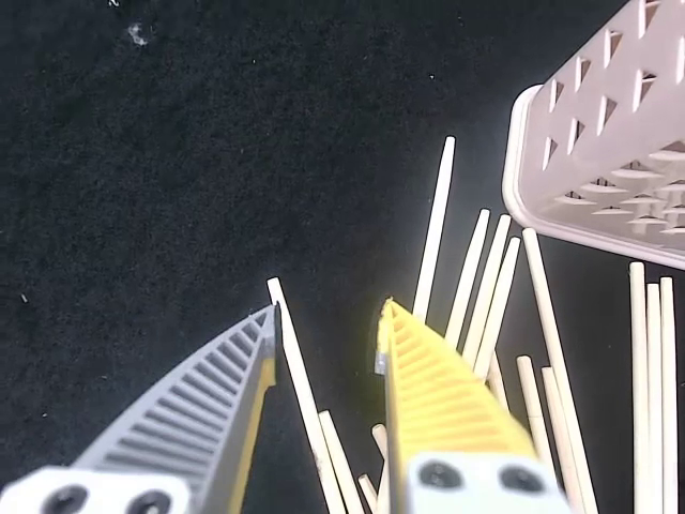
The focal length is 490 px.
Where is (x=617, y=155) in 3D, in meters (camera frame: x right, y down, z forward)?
(0.092, -0.030, 0.156)

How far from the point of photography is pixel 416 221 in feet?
0.703

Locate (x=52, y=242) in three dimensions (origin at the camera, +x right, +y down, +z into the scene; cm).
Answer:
(-10.9, -0.3, 19.4)

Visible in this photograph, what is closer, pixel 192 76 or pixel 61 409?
pixel 61 409

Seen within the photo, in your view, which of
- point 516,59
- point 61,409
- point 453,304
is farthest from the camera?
point 516,59

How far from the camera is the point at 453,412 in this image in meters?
0.096

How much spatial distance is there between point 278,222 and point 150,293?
5.9 centimetres

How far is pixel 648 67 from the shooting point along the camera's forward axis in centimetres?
14.6

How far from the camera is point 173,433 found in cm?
8.1

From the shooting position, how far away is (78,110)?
20.8cm

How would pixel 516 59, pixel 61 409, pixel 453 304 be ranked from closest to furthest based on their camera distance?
pixel 61 409 → pixel 453 304 → pixel 516 59

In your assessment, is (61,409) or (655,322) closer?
(61,409)

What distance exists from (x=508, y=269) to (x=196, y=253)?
0.439 feet

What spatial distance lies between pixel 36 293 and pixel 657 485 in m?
0.261

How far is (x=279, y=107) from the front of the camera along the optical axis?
219mm

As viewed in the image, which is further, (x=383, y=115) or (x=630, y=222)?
(x=383, y=115)

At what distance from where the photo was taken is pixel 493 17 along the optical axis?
0.245 meters

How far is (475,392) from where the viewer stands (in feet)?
0.330

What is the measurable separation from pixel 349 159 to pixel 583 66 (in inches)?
3.86

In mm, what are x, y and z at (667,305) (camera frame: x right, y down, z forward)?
(151, 25, 218)

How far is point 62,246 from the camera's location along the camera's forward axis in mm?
194

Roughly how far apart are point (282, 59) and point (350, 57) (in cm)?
3.2

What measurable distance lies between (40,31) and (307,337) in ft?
0.585
